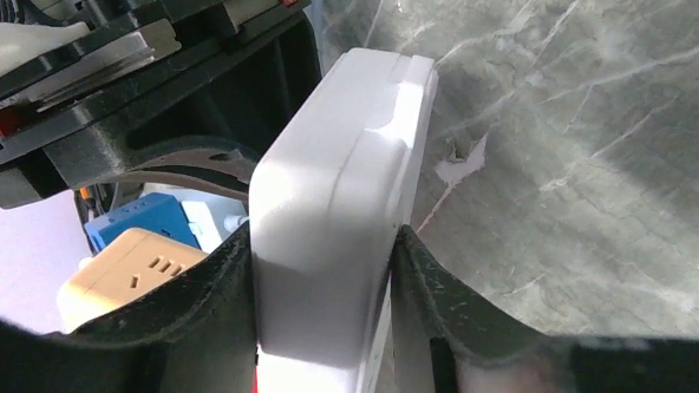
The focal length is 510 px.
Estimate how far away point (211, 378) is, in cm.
8.4
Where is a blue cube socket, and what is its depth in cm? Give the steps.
Position in the image: (154, 214)
Edge pixels: (85, 224), (186, 219)
Size in the image = √((186 - 85)² + (224 - 219)²) = 101 px
Actual size ≈ 7.5 cm
Depth = focal length · actual size / size in the image = 510 · 7.5 / 101 = 37.9 cm
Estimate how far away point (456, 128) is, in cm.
21.1
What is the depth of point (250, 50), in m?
0.150
